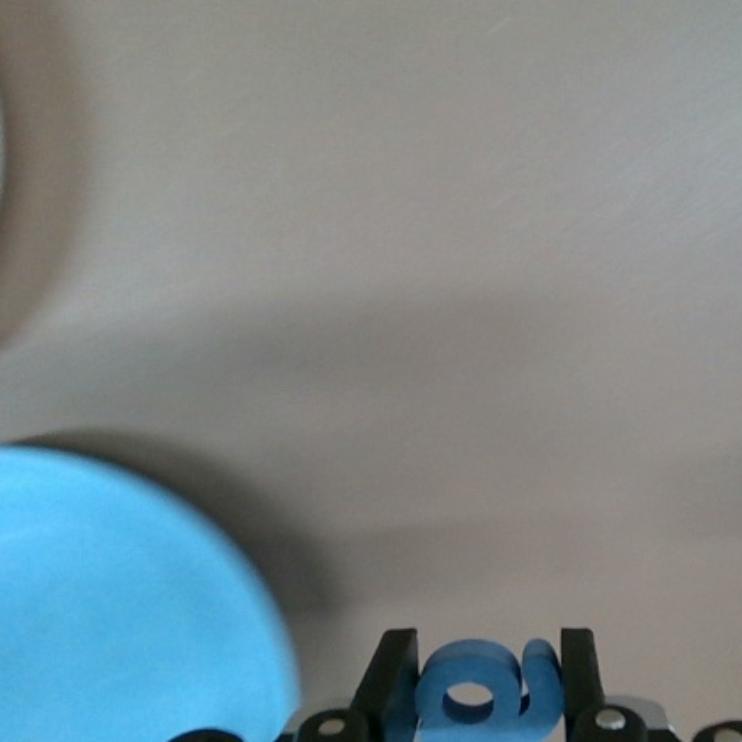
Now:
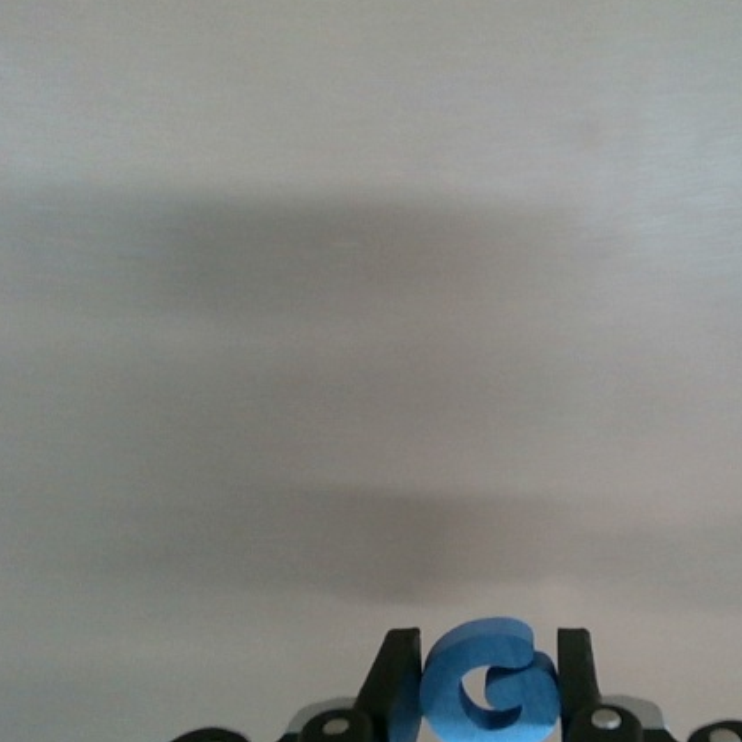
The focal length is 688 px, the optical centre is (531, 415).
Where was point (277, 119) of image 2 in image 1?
[687, 93]
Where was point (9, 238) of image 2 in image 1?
[488, 236]
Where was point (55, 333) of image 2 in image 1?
[527, 306]
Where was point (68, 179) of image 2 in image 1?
[529, 179]
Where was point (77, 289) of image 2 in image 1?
[541, 266]
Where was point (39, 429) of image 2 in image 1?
[518, 389]
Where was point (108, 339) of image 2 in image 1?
[568, 301]
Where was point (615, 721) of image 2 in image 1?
on the gripper
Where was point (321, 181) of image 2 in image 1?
[726, 134]
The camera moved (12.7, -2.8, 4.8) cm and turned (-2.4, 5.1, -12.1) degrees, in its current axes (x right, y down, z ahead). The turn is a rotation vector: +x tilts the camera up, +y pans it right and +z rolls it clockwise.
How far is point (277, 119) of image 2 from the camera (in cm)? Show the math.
Same point in image 1: (687, 93)
Lens distortion: small
Corrected for the turn = (687, 93) rotated by (2.4, -5.1, 12.1) degrees = (693, 98)
Shift in x = 693 − 277 = 416 px
Pixels from centre = 693 − 531 = 162 px
Depth = (focal length × move right − pixels from centre × move ahead) / shift = (688 × 12.7 − 162 × 4.8) / 416 = (8737.6 − 777.6) / 416 = 7960 / 416 = 19.1 cm
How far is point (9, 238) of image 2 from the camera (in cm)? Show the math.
Same point in image 1: (488, 236)
Lens distortion: too large to triangulate
Depth ≈ 19.4 cm
